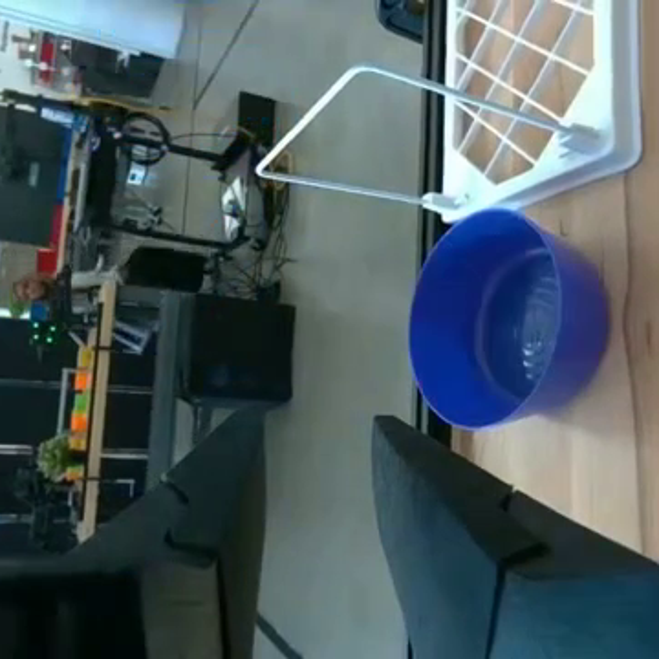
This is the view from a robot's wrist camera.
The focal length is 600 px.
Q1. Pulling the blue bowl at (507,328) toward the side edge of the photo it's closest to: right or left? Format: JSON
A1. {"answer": "right"}

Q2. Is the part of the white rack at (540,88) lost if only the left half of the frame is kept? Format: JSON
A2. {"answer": "yes"}

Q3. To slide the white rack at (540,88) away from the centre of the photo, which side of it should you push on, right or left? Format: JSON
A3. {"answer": "left"}

